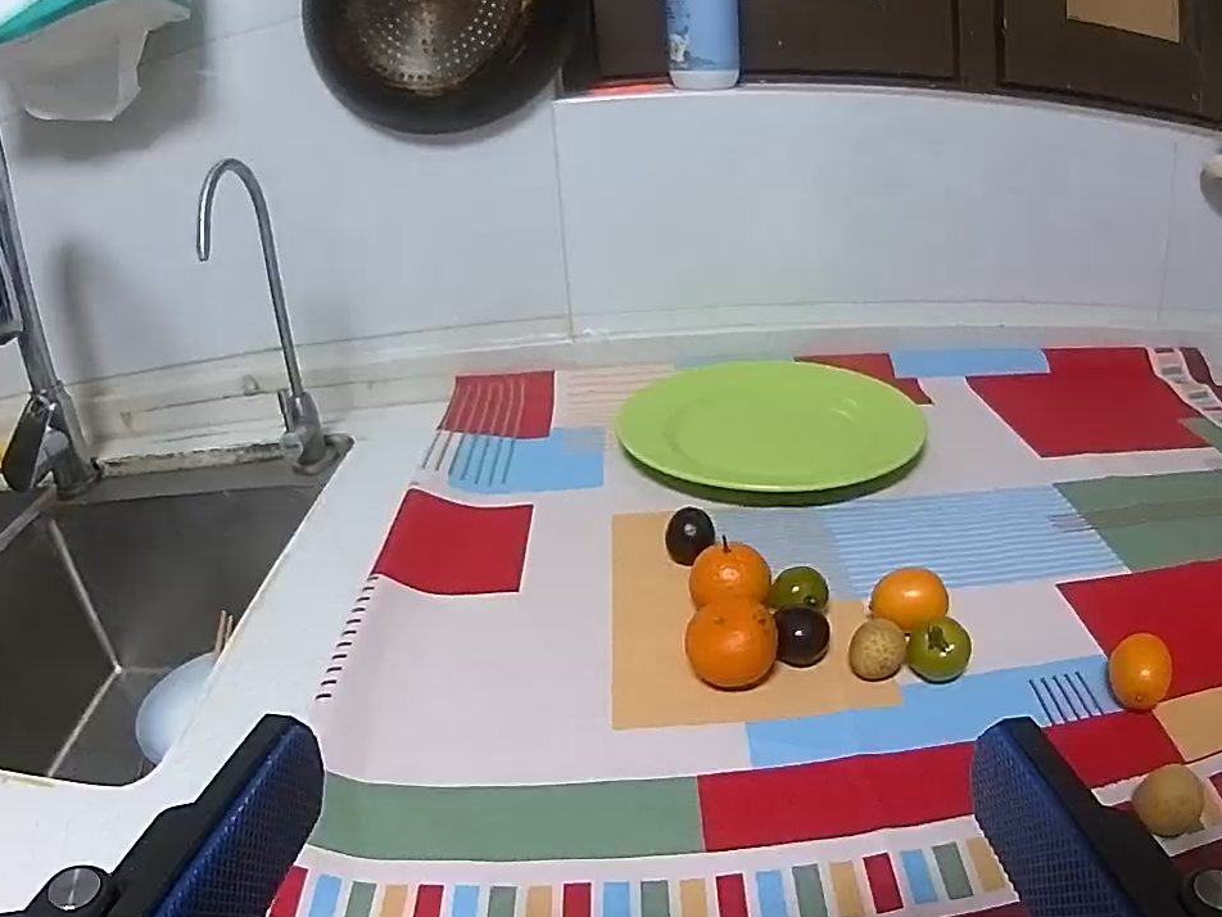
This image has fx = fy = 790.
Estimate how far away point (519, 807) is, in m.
0.287
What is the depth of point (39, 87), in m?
0.449
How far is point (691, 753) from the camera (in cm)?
30.9
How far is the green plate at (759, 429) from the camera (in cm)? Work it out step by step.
True size ≈ 21.5 cm
Edges: (618, 427), (924, 427)
Apparent size = 924 - 618 = 306 px
Distance = focal length × true size / apparent size = 790 × 21.5 / 306 = 55.5 cm
